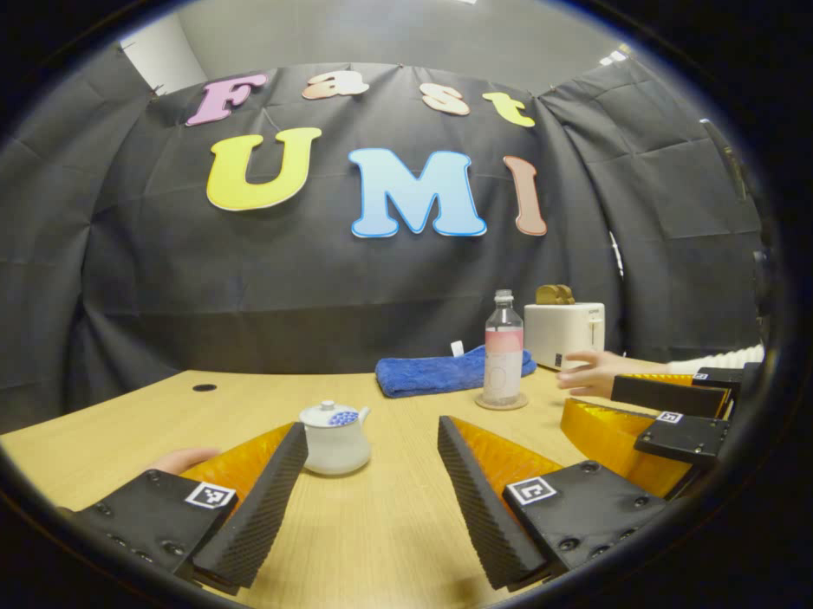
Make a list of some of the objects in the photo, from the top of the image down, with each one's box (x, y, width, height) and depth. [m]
- yellow letter U: [207, 127, 115, 84], 0.661 m
- blue letter M: [348, 148, 138, 89], 0.703 m
- brown letter I: [504, 156, 43, 80], 0.721 m
- clear plastic bottle: [482, 289, 42, 117], 0.386 m
- white toaster: [524, 302, 81, 68], 0.536 m
- blue towel: [375, 346, 162, 52], 0.518 m
- white ceramic pot: [299, 400, 72, 75], 0.239 m

